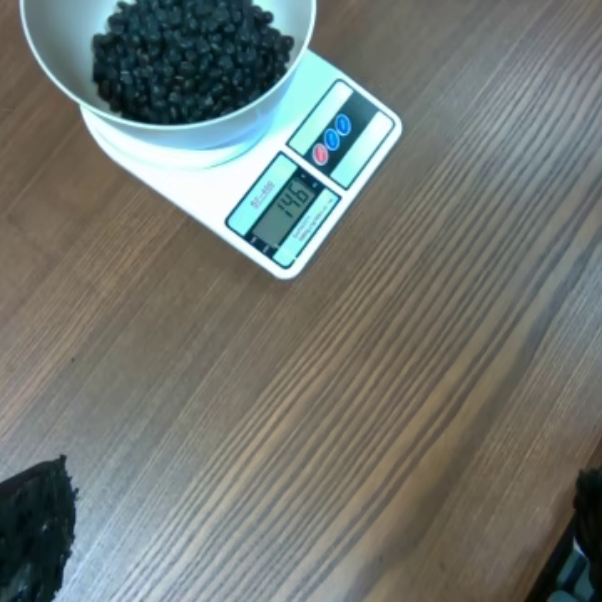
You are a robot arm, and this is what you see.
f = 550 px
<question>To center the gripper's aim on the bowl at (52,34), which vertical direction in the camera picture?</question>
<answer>up</answer>
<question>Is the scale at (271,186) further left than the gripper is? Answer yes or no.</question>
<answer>yes</answer>
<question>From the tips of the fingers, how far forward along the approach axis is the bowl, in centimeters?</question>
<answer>28.5 centimetres</answer>
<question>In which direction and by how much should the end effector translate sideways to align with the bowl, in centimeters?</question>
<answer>16.9 centimetres to the left</answer>
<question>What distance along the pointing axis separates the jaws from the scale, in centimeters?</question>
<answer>30.8 centimetres</answer>
